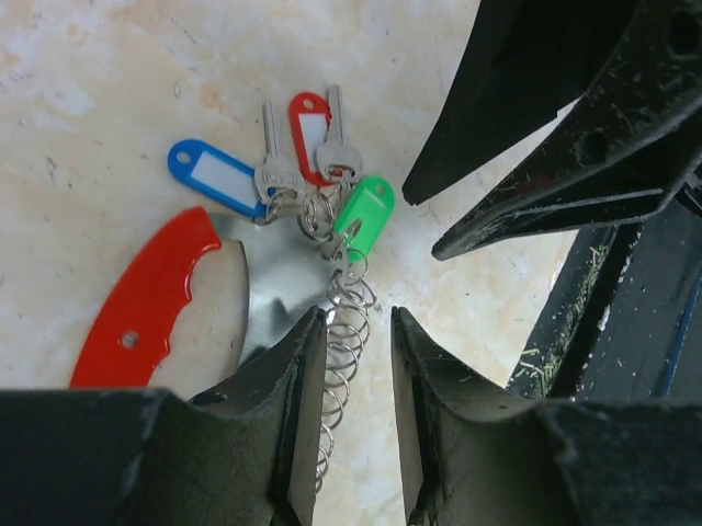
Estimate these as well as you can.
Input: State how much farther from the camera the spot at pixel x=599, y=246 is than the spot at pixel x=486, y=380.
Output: 0.21 metres
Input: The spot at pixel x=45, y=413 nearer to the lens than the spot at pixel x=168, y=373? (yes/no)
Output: yes
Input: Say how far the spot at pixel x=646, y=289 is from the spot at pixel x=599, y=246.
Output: 0.04 metres
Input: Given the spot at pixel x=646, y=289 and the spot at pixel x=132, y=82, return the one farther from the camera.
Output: the spot at pixel x=646, y=289
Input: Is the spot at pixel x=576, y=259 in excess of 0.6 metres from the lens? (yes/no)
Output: no
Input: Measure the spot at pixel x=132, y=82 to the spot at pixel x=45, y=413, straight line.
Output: 0.19 metres
